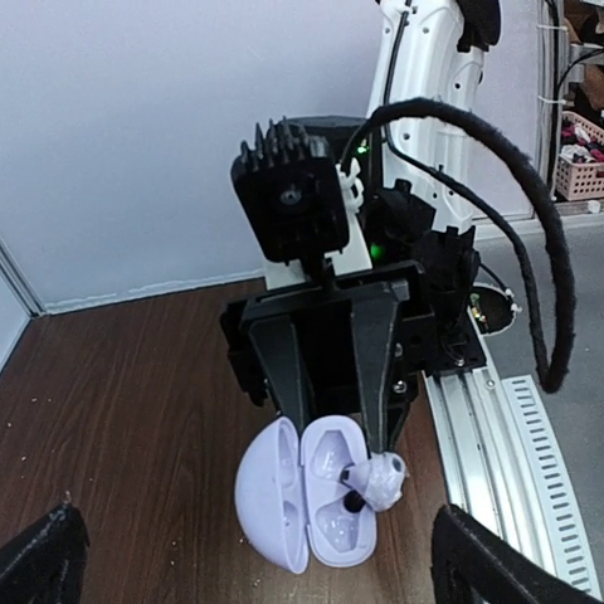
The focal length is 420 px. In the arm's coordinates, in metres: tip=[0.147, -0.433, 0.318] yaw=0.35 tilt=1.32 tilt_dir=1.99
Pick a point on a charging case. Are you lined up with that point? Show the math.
Charging case: at (288, 490)
Where the gripper would land if lowered vertically: (274, 553)
Gap right in the picture ≈ 0.006 m
Gap up in the picture ≈ 0.018 m
Picture right, in the arm's axes = (cos(yaw), sin(yaw)) = (cos(0.35), sin(0.35)) = (0.939, 0.343)
Picture up, in the arm's axes = (-sin(yaw), cos(yaw)) = (-0.343, 0.939)
Move = gap right × picture right + gap up × picture up = 0.006 × (0.939, 0.343) + 0.018 × (-0.343, 0.939) = (-0.001, 0.019) m
Goal = tip + move = (0.147, -0.433) + (-0.001, 0.019) = (0.146, -0.414) m
Distance to move = √((-0.001)² + 0.019²) = 0.019 m
Lined up (within 0.02 m)? 0.019 < 0.02, so yes
